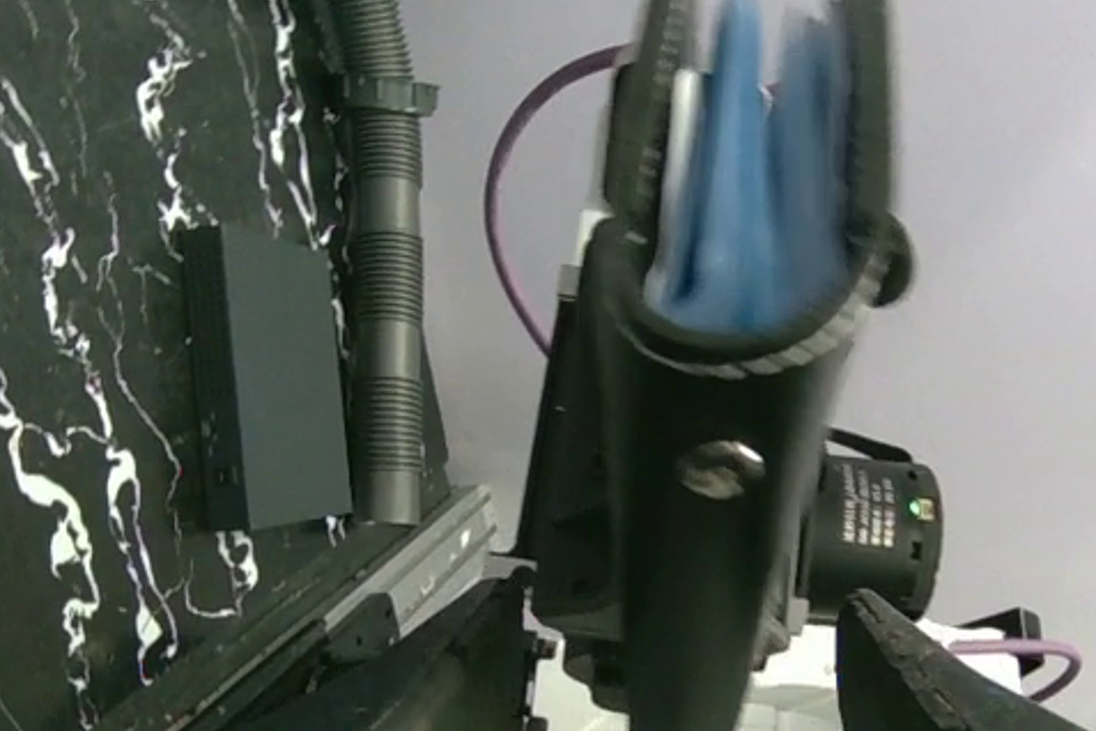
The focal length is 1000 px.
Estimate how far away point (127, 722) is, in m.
0.457
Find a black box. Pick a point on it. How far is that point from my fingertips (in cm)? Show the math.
Where the fingertips would meet: at (673, 604), depth ≈ 14.9 cm
Black box: at (258, 279), depth ≈ 53.3 cm
Ahead = object depth − fingertip depth = 53.3 − 14.9 = 38.4 cm
Right of the fingertips ≈ -23.0 cm
Down from the fingertips ≈ -12.9 cm
Total distance = √(ahead² + right² + down²) = √(38.4² + (-23.0)² + (-12.9)²) = 46.6 cm
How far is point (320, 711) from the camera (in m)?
0.093
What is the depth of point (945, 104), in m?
0.675
